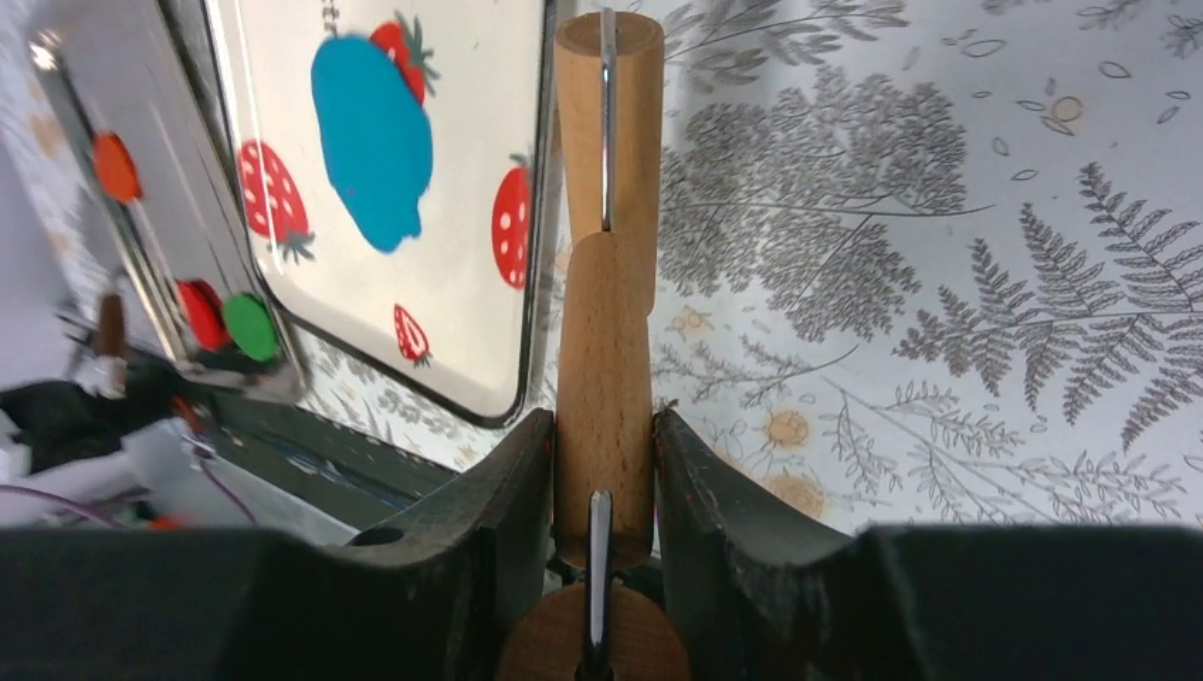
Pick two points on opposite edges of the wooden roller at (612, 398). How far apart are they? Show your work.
True size ≈ 2.1 cm
Edge pixels: (558, 398), (650, 398)
Size in the image = 650 - 558 = 92 px
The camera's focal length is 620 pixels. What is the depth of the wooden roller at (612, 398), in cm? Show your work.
Distance = focal length · true size / size in the image = 620 · 2.1 / 92 = 14.2 cm
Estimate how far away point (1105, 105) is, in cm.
18.5
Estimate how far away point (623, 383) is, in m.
0.141
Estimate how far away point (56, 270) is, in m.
0.832
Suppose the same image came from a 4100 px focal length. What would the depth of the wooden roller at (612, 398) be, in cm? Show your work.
Distance = focal length · true size / size in the image = 4100 · 2.1 / 92 = 93.6 cm
